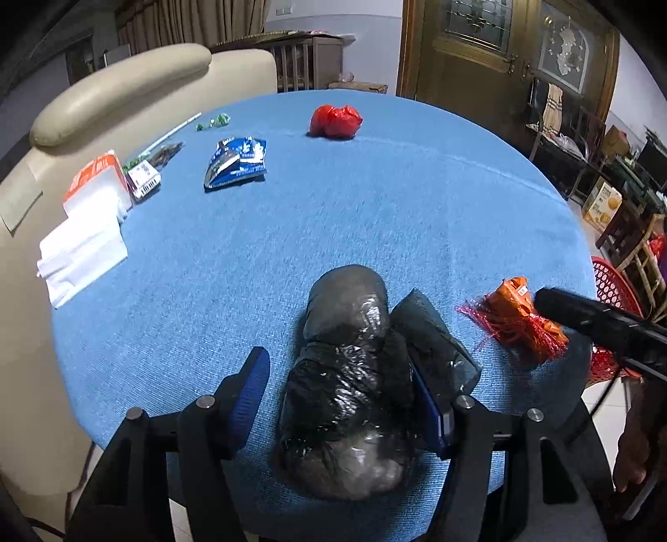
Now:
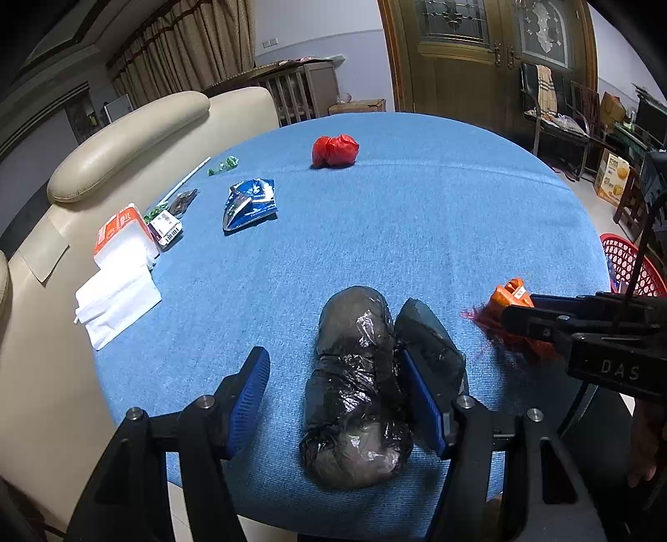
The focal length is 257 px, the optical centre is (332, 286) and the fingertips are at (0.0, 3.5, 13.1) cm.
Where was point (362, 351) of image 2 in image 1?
[364, 343]
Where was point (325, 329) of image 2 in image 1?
[318, 312]
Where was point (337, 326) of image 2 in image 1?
[334, 310]
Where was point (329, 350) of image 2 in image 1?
[323, 337]
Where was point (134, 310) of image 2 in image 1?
[97, 267]
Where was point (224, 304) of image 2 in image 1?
[195, 267]
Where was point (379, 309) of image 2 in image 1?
[382, 296]
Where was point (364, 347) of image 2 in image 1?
[368, 339]
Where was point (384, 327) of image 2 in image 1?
[388, 318]
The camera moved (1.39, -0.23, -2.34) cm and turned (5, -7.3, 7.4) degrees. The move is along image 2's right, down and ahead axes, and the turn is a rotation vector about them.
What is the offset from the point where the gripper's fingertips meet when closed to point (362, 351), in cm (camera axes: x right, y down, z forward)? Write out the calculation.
Same point in image 1: (364, 343)
Lens distortion: small
With the camera's turn undone = (364, 343) rotated by (-5, 7.3, -7.4) degrees = (408, 362)
Parallax in x = 408 - 362 = 46 px
Pixels from centre = 408 - 332 = 76 px
Depth = (focal length × move right - pixels from centre × move ahead) / parallax = (257 × 1.39 - 76 × (-2.34)) / 46 = (357.23 - (-177.84)) / 46 = 535.07 / 46 = 11.6 cm
Right of the camera = (x - centre x) × depth / focal length = (362 - 332) × 11.6 / 257 = 1.4 cm
Down from the camera = (y - centre y) × depth / focal length = (351 - 286) × 11.6 / 257 = 2.9 cm
Offset = (right, down, depth) - fingertips = (1.4, 2.9, 11.6) - (0.0, 3.5, 13.1) = (1.4, -0.6, -1.5) cm
Between the fingers? yes
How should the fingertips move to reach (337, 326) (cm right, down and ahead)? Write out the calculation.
Same point in image 1: (334, 310)
Lens distortion: small
With the camera's turn undone = (334, 310) rotated by (-5, 7.3, -7.4) degrees = (372, 331)
Parallax in x = 372 - 337 = 35 px
Pixels from centre = 372 - 332 = 40 px
Depth = (focal length × move right - pixels from centre × move ahead) / parallax = (257 × 1.39 - 40 × (-2.34)) / 35 = (357.23 - (-93.6)) / 35 = 450.83 / 35 = 12.9 cm
Right of the camera = (x - centre x) × depth / focal length = (337 - 332) × 12.9 / 257 = 0.3 cm
Down from the camera = (y - centre y) × depth / focal length = (326 - 286) × 12.9 / 257 = 2.0 cm
Offset = (right, down, depth) - fingertips = (0.3, 2.0, 12.9) - (0.0, 3.5, 13.1) = (0.3, -1.5, -0.2) cm
Between the fingers? maybe
